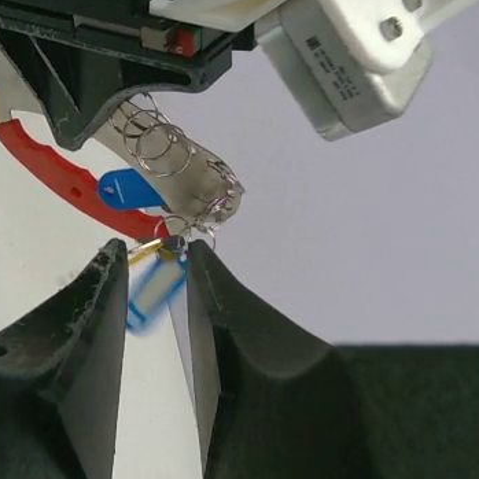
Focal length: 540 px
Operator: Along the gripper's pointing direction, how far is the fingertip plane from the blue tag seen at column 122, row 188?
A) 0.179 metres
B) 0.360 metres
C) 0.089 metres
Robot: C
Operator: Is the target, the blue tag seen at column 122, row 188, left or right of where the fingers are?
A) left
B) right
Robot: A
